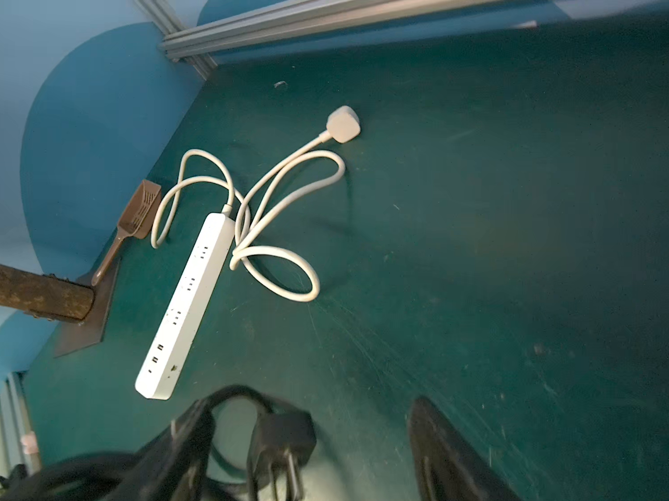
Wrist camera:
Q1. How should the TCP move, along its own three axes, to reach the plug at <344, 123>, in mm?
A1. 45 millimetres right, 57 millimetres up, 322 millimetres forward.

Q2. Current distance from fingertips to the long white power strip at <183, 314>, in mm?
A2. 315 millimetres.

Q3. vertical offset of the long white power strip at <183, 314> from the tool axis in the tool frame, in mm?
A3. 142 millimetres down.

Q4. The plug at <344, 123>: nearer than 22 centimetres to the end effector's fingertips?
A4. no

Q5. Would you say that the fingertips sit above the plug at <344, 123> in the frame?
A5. No.

